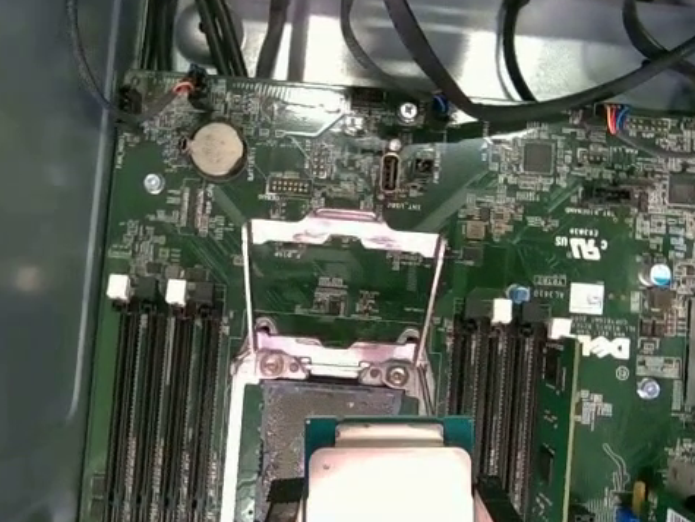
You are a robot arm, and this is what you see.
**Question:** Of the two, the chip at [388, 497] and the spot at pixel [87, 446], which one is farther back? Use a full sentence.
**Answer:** Ranking the chip at [388, 497] and the spot at pixel [87, 446] by depth, the farther comes out as the spot at pixel [87, 446].

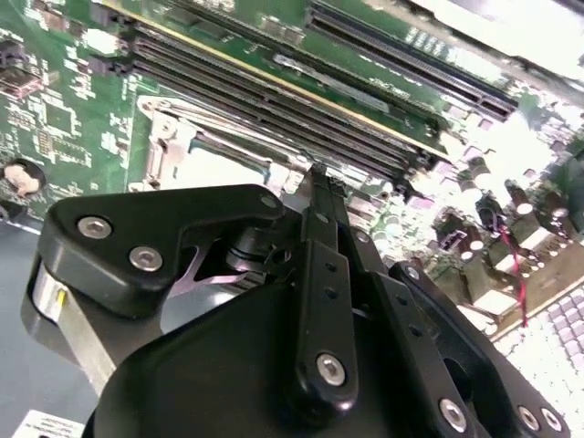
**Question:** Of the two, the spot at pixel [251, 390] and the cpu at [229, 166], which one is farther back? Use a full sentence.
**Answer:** Ranking the spot at pixel [251, 390] and the cpu at [229, 166] by depth, the farther comes out as the cpu at [229, 166].

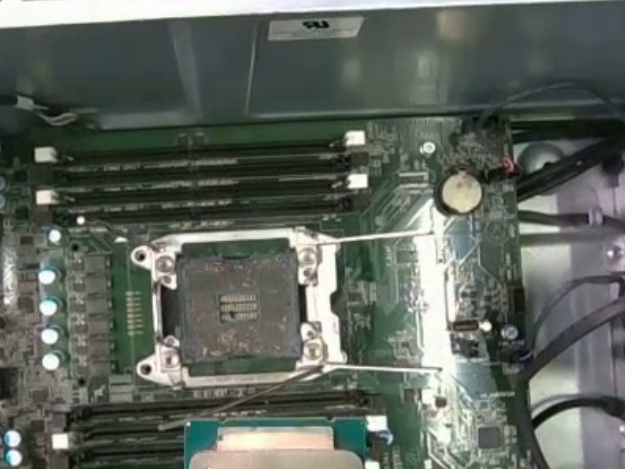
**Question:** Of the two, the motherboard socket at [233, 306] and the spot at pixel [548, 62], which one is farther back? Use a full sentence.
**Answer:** Ranking the motherboard socket at [233, 306] and the spot at pixel [548, 62] by depth, the farther comes out as the motherboard socket at [233, 306].

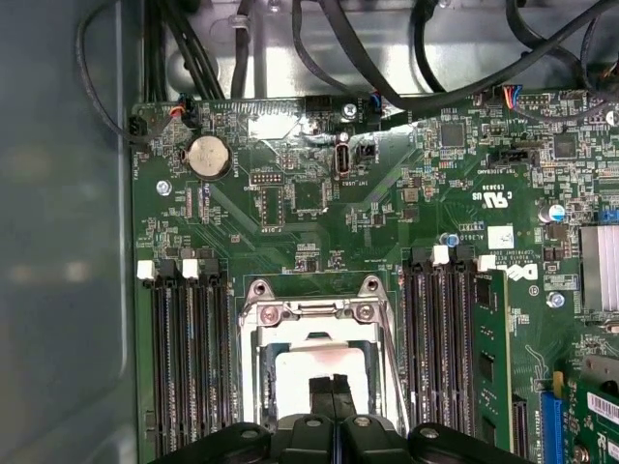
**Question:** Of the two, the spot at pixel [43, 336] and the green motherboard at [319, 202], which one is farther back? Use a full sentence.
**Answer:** Ranking the spot at pixel [43, 336] and the green motherboard at [319, 202] by depth, the farther comes out as the green motherboard at [319, 202].

